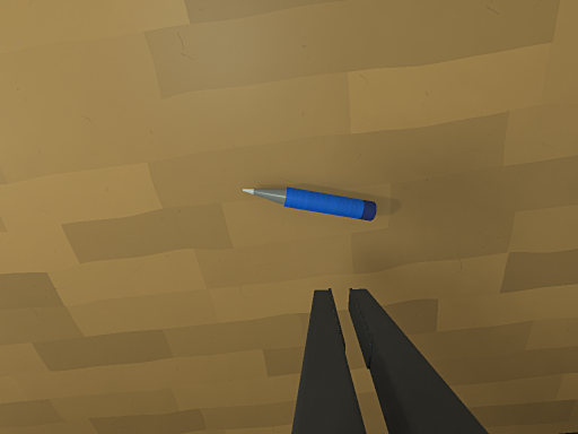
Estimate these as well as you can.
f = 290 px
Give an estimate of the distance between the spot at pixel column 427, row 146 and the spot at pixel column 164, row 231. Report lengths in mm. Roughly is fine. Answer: Roughly 238 mm.
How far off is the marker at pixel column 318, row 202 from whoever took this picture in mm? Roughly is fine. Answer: Roughly 240 mm.
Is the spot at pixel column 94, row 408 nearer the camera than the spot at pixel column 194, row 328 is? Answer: No.
